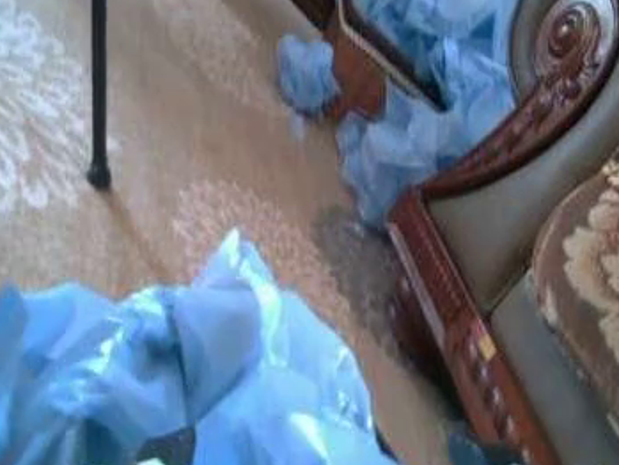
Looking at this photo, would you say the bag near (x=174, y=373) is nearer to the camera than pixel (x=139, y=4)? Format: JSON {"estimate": true}
